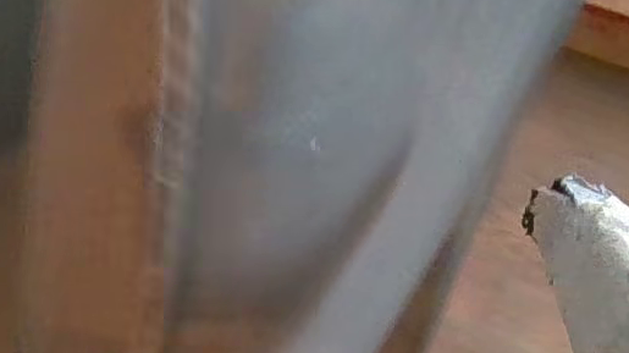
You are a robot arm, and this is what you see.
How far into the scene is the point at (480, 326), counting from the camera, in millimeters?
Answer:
About 1103 millimeters
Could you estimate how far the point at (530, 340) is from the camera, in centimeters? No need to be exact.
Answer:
About 110 centimeters
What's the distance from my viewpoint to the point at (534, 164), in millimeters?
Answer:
About 1444 millimeters
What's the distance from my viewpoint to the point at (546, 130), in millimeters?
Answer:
About 1527 millimeters
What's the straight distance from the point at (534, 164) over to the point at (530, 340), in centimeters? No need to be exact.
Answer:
About 42 centimeters
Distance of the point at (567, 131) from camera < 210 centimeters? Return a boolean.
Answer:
True
